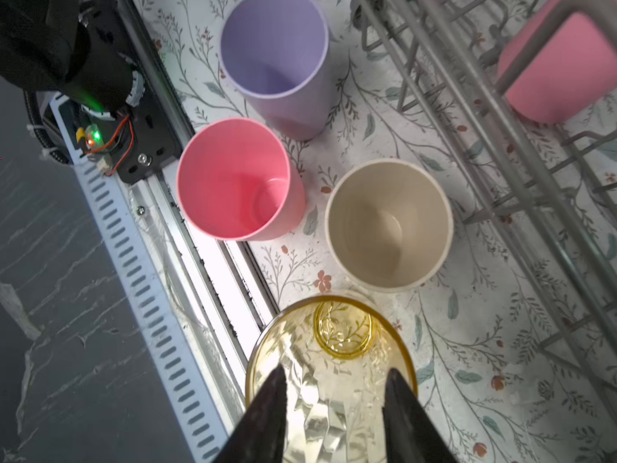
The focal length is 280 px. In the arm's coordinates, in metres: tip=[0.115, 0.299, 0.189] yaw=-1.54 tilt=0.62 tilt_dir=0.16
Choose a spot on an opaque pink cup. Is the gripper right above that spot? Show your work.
Opaque pink cup: pixel (238, 180)
Spot straight below the gripper: (349, 308)
Gap right in the picture ≈ -0.101 m
Gap up in the picture ≈ 0.113 m
Picture right, in the arm's axes = (cos(yaw), sin(yaw)) = (cos(-1.54), sin(-1.54)) = (0.031, -1.000)
Picture up, in the arm's axes = (-sin(yaw), cos(yaw)) = (1.000, 0.031)
Move = gap right * picture right + gap up * picture up = -0.101 * (0.031, -1.000) + 0.113 * (1.000, 0.031) = (0.110, 0.105) m
Goal = tip + move = (0.115, 0.299) + (0.110, 0.105) = (0.225, 0.404) m
Distance to move = sqrt(0.110^2 + 0.105^2) = 0.152 m
Lined up (within 0.02 m)? 0.152 >= 0.02, so no
